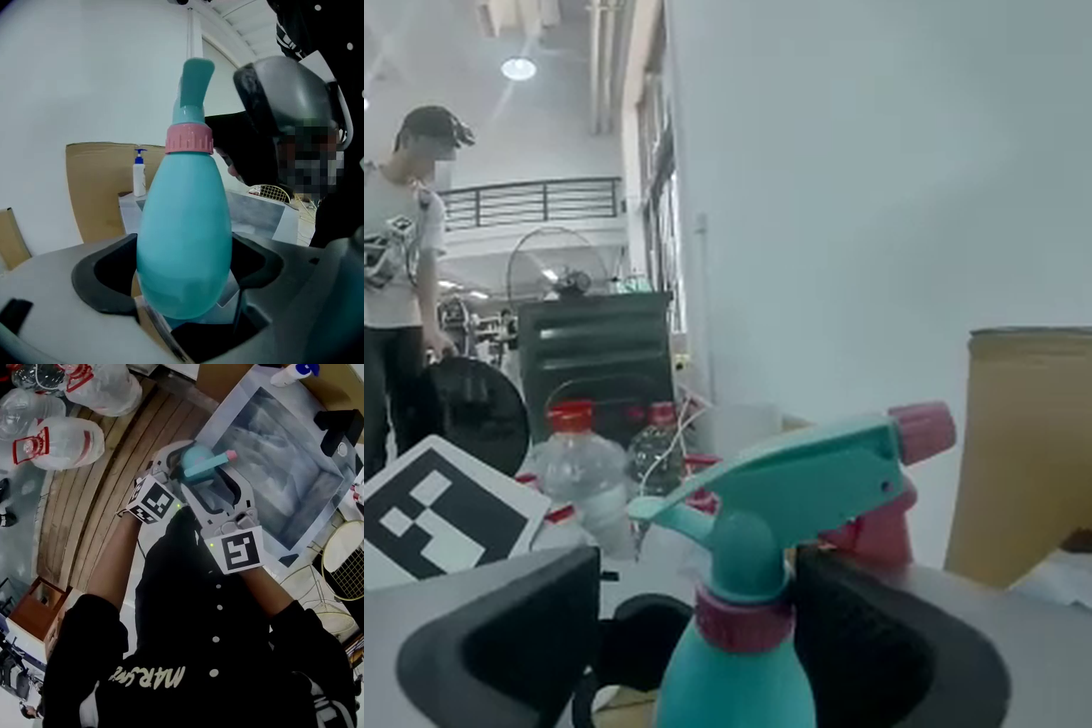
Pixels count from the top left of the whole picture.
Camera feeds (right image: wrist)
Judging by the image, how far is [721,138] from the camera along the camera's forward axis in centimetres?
126.3

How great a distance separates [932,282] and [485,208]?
652.4 cm

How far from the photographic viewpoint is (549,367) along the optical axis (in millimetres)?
1023

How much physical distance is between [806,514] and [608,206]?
6.24 m

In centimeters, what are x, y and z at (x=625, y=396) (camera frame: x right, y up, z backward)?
(-32.5, -10.1, -109.6)

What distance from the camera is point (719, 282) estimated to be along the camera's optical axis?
1492 mm

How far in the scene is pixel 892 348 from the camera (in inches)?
24.30

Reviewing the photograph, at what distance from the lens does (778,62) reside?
0.80 m

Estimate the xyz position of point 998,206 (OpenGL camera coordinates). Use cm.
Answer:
(35.6, 20.3, -38.9)

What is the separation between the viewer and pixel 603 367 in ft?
3.53

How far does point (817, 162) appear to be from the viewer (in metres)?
0.74

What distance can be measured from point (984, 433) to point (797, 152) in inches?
29.19

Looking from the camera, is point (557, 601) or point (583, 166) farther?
point (583, 166)

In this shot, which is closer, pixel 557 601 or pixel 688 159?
pixel 557 601

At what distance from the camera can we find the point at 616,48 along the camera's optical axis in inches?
142.83

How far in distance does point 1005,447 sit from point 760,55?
3.830 feet

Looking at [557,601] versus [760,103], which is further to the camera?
[760,103]

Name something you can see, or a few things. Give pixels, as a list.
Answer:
- collar (747,624)
- person (400,296)
